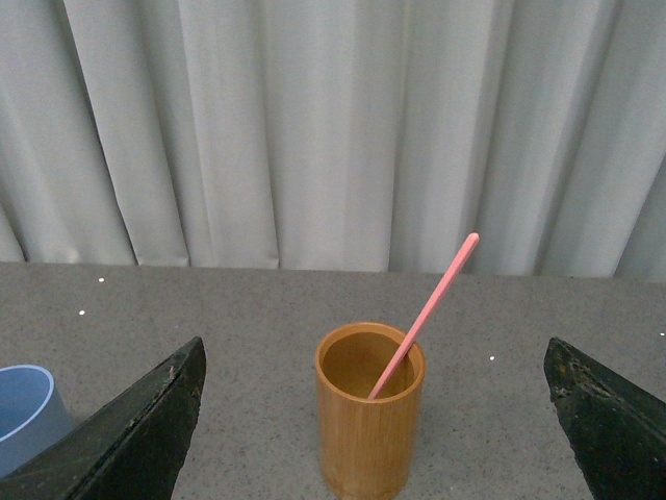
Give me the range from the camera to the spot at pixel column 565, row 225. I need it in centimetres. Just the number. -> 64.8
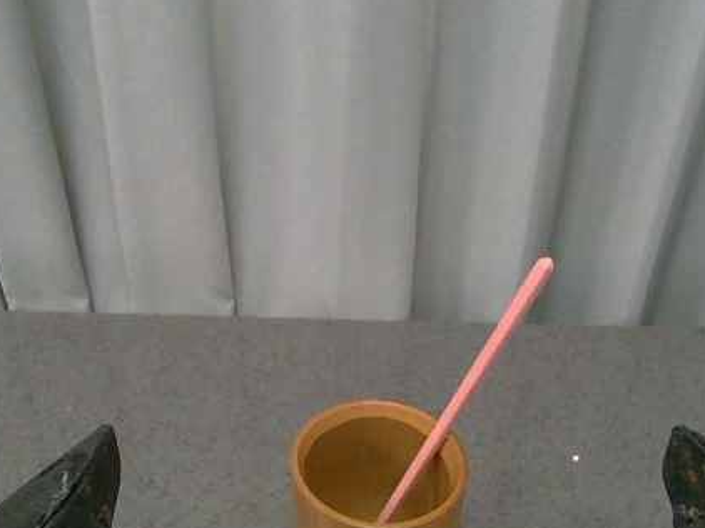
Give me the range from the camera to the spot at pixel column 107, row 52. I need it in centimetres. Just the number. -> 50.4
